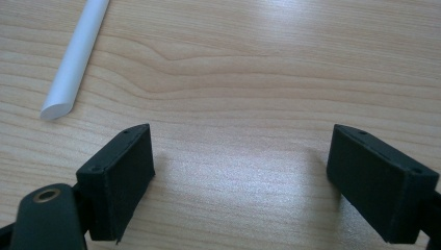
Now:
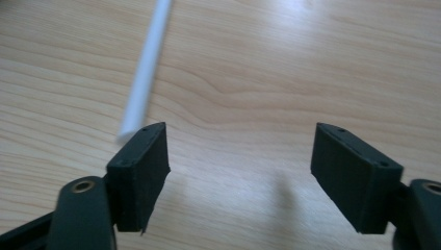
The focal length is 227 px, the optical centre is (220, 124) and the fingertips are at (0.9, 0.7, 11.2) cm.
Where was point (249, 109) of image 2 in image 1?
[199, 76]
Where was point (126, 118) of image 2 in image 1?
[52, 91]
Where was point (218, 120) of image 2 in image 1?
[163, 89]
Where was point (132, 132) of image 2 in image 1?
[60, 106]
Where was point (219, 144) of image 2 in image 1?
[163, 114]
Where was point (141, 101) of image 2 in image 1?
[73, 74]
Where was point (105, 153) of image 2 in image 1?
[31, 132]
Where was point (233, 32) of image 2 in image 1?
out of view
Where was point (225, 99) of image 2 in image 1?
[172, 66]
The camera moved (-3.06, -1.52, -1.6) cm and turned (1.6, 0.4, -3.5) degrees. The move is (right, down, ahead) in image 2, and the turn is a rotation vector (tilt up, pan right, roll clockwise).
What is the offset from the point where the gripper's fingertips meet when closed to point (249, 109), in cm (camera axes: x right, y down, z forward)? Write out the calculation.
Match in image 1: (199, 76)
Lens distortion: small
Without the rotation = (199, 76) rotated by (-1.6, -0.4, 3.5) degrees = (200, 81)
Shift in x = 200 − 249 = -49 px
Pixels from centre = 200 − 220 = -20 px
Depth = (focal length × move right − pixels from centre × move ahead) ÷ shift = (227 × (-3.06) − (-20) × (-1.6)) ÷ (-49) = (-694.62 − 32) ÷ (-49) = -726.62 ÷ (-49) = 14.8 cm
Right of the camera = (x − centre x) × depth ÷ focal length = (249 − 220) × 14.8 ÷ 227 = 1.9 cm
Down from the camera = (y − centre y) × depth ÷ focal length = (109 − 124) × 14.8 ÷ 227 = -1.0 cm
From the fingertips = (right, down, depth) − fingertips = (1.9, -1.0, 14.8) − (0.9, 0.7, 11.2) = (1.0, -1.7, 3.6) cm
Would closing now pinch that exact spot? no
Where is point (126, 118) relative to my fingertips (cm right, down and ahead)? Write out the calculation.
Match in image 1: (52, 91)
Lens distortion: small
Without the rotation = (52, 91) rotated by (-1.6, -0.4, 3.5) degrees = (52, 87)
Shift in x = 52 − 126 = -74 px
Pixels from centre = 52 − 220 = -168 px
Depth = (focal length × move right − pixels from centre × move ahead) ÷ shift = (227 × (-3.06) − (-168) × (-1.6)) ÷ (-74) = (-694.62 − 268.8) ÷ (-74) = -963.42 ÷ (-74) = 13.0 cm
Right of the camera = (x − centre x) × depth ÷ focal length = (126 − 220) × 13.0 ÷ 227 = -5.4 cm
Down from the camera = (y − centre y) × depth ÷ focal length = (118 − 124) × 13.0 ÷ 227 = -0.3 cm
From the fingertips = (right, down, depth) − fingertips = (-5.4, -0.3, 13.0) − (0.9, 0.7, 11.2) = (-6.3, -1.0, 1.8) cm
Would closing now pinch that exact spot? no
